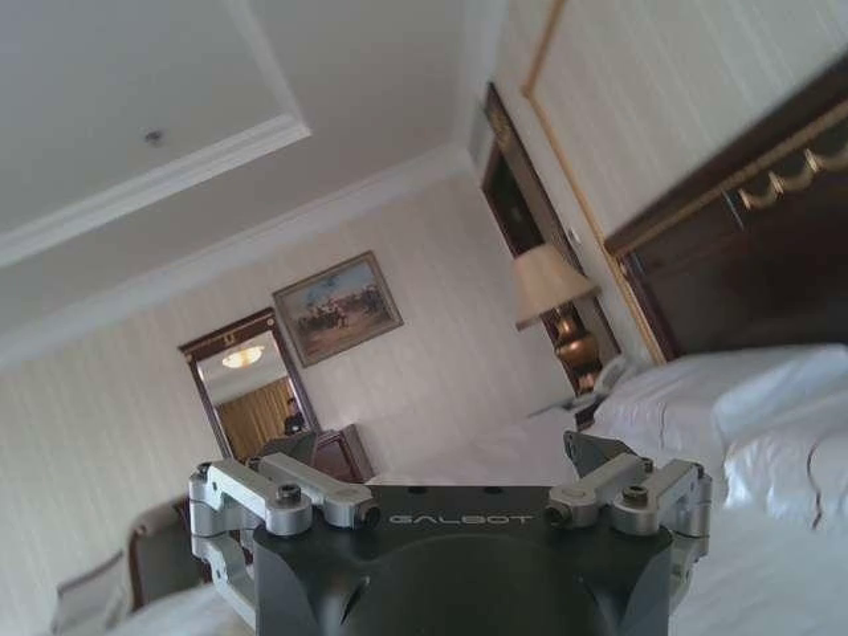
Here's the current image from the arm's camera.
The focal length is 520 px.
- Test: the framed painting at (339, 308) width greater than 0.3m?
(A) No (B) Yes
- (B) Yes
